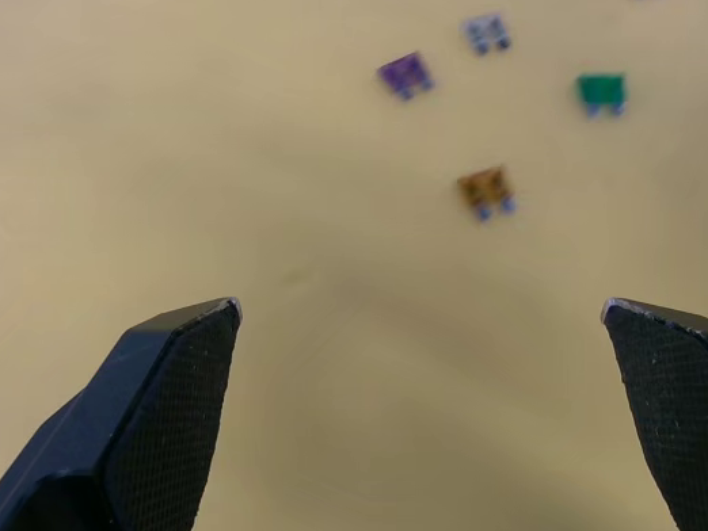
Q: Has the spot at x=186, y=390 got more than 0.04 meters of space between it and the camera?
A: Yes
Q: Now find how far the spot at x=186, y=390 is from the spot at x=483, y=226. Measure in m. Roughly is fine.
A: 0.14 meters
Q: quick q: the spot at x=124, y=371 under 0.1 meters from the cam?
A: Yes
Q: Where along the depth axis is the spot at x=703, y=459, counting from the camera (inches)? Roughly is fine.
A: 3 inches
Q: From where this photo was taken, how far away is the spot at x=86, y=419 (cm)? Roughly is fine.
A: 6 centimeters
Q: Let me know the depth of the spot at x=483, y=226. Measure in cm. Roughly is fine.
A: 20 centimeters
